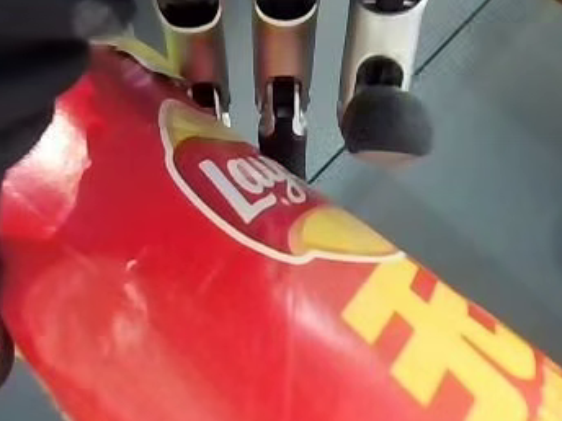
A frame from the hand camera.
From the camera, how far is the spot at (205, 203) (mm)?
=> About 95 millimetres
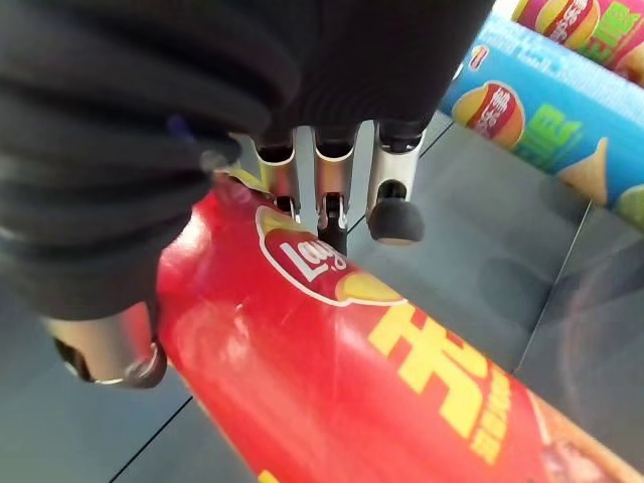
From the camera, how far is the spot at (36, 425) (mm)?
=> About 255 millimetres
